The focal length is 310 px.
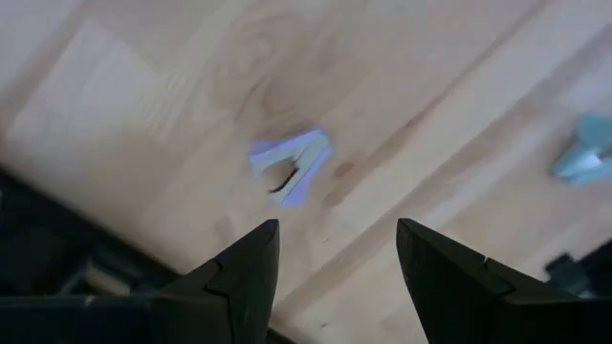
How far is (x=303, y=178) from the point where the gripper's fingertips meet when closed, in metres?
0.121

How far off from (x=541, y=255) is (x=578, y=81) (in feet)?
0.521

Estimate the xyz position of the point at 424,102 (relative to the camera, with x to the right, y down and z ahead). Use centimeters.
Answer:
(8.0, -5.0, 21.3)

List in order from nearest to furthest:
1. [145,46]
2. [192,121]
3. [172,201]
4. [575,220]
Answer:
[145,46] < [192,121] < [172,201] < [575,220]

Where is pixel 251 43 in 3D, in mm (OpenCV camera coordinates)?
(-34, -80, 187)

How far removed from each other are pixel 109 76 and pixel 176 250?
0.442 ft

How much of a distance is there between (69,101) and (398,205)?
0.782ft

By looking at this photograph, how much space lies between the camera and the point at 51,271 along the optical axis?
0.604 feet

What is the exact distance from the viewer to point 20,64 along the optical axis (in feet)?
0.591

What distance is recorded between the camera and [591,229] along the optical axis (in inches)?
10.90

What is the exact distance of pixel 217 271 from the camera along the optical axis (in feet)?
0.222

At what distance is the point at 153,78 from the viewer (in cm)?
19.0

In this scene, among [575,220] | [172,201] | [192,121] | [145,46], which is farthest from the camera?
[575,220]

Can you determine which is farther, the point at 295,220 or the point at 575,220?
the point at 575,220

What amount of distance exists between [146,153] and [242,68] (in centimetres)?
8.8

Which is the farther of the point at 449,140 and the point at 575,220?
the point at 575,220

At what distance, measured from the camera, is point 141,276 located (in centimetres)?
22.9

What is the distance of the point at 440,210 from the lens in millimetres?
253

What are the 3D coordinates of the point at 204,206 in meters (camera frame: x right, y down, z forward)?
(-0.078, 0.024, 0.231)

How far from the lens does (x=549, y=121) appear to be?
0.228 meters

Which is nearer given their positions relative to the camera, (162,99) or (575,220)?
(162,99)

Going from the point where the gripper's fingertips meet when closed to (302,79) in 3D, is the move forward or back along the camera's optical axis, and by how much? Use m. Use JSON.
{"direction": "forward", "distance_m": 0.090}

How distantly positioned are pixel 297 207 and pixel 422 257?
15.8 centimetres

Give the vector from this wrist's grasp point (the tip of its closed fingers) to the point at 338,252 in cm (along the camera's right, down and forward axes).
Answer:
(1.6, 4.6, 15.1)

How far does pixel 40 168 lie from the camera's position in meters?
0.207

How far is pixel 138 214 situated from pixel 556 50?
316mm

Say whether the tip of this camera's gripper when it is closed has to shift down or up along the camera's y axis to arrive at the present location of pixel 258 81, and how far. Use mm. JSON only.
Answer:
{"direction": "up", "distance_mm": 79}
